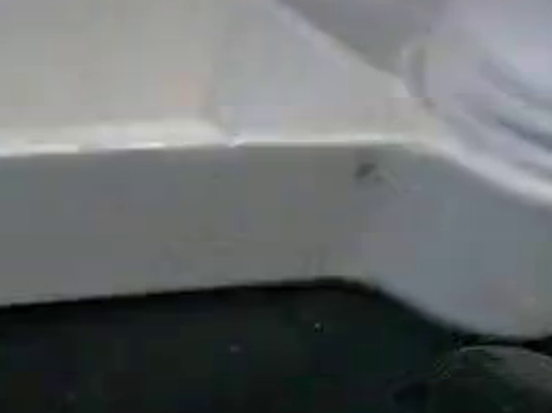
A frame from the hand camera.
The spot at (168, 386) sits 192 mm from the camera.
In the real scene, the spot at (276, 333) and the spot at (362, 358) are separated by 23 mm, point to point.
The range from the camera to the spot at (362, 358) is 213 mm.
The estimated depth of the spot at (197, 299) from the camera is 215 mm.
As the crow flies, the spot at (168, 386) to the spot at (197, 299) is 29 mm.
The estimated depth of the spot at (276, 333) from the camera is 212 mm.
